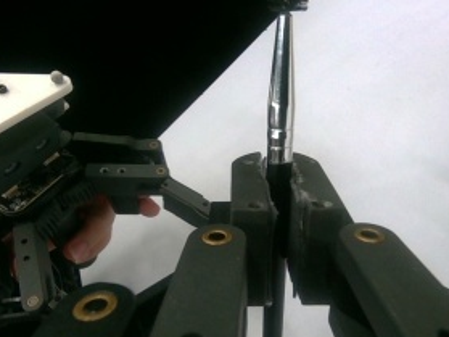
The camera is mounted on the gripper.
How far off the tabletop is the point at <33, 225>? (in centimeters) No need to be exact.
12

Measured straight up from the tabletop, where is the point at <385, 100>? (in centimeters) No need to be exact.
0

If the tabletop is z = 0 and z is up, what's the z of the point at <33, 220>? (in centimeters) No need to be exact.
12

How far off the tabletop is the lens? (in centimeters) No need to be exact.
18

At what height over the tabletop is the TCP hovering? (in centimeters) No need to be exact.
10

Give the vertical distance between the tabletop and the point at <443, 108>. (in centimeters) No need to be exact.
0

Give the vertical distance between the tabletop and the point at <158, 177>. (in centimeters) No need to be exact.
9

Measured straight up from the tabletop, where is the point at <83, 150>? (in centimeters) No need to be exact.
12

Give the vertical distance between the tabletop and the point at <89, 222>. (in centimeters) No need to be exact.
9

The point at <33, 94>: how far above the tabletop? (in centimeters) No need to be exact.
16

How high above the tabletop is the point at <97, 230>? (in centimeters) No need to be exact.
8

